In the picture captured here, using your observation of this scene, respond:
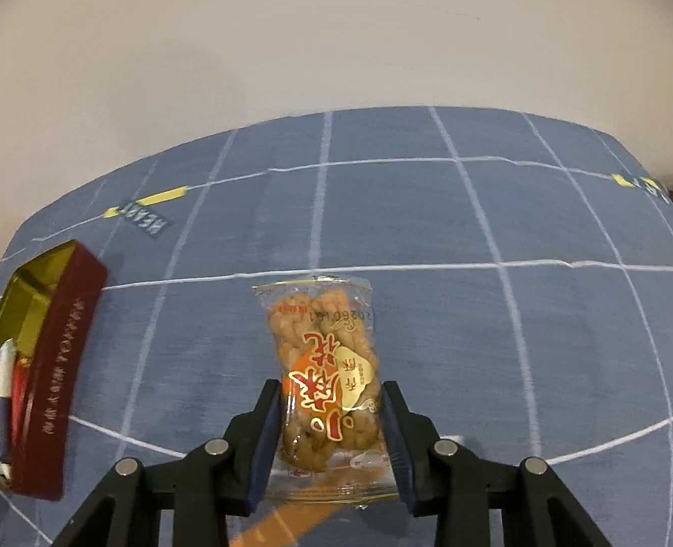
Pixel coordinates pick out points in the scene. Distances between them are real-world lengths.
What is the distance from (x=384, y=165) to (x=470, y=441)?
0.226 metres

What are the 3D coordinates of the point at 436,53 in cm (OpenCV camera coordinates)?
(11.5, -25.8, 27.9)

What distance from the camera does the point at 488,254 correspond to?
0.630ft

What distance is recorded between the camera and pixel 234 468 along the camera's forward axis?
2.58 inches

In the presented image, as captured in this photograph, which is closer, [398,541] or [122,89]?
[398,541]

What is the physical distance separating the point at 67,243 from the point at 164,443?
0.720 ft

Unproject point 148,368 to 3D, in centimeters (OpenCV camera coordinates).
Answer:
(-12.9, 6.2, 17.7)

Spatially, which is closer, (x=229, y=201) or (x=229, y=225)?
(x=229, y=225)

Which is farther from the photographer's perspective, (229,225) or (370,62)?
(370,62)

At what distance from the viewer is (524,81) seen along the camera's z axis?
279mm

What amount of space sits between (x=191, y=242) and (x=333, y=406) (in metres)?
0.204

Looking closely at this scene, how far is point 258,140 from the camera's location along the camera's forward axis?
331 mm

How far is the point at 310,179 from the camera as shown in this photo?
0.267 m

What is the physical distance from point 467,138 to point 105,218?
435 millimetres

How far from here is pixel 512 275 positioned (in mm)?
179

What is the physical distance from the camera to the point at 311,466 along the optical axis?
8.8 centimetres

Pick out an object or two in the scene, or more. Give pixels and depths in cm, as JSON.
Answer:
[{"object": "twist pack", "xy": [326, 376], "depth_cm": 10.6}]

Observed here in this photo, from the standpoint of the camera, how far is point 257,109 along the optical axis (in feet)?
1.150
